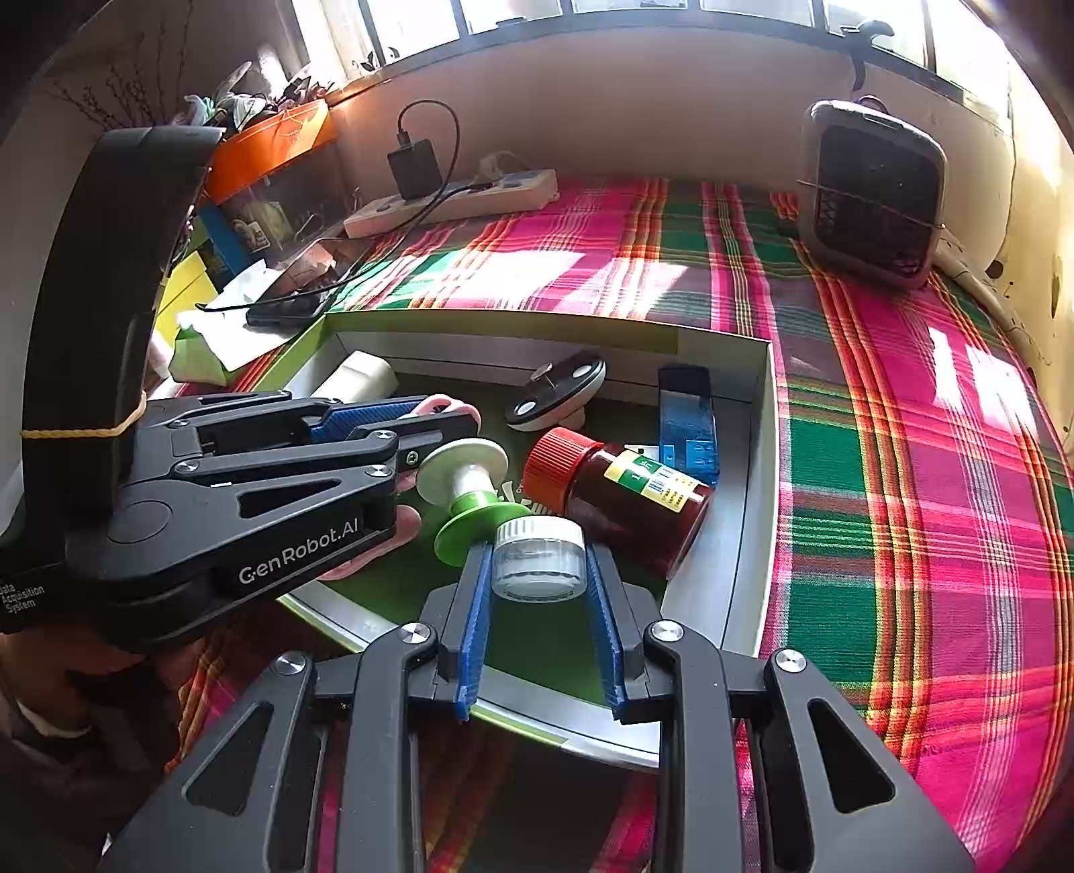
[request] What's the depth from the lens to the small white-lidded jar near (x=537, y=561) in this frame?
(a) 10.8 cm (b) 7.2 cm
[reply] a
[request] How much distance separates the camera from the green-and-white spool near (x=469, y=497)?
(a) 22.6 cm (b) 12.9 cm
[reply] b
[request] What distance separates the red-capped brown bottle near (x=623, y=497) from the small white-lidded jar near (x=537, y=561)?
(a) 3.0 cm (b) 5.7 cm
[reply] a
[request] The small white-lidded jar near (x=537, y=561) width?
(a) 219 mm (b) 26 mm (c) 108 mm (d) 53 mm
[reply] b
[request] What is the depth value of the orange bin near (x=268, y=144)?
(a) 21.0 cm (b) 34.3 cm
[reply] b
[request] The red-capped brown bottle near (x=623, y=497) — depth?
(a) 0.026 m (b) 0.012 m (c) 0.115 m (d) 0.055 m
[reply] c
